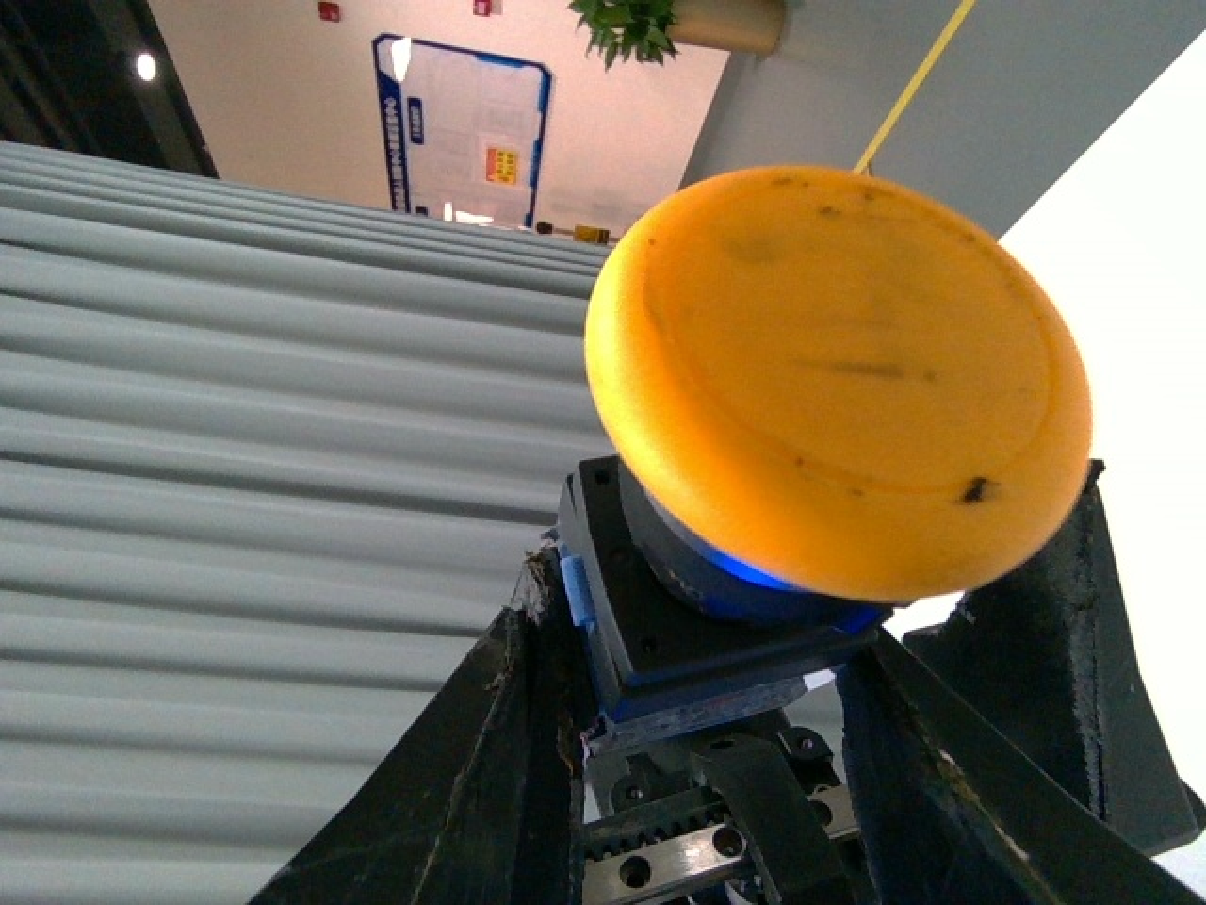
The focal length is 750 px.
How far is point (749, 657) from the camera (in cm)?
8.2
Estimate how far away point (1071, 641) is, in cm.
11.0
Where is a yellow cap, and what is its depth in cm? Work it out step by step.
Pixel: (843, 387)
Opposite edges: (603, 269), (1076, 494)
Size in pixels = sqrt((1076 - 603)**2 + (494 - 269)**2) = 524 px
True size ~ 4.4 cm
Depth = focal length * true size / size in pixels = 750 * 4.4 / 524 = 6.3 cm
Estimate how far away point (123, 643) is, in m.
1.060
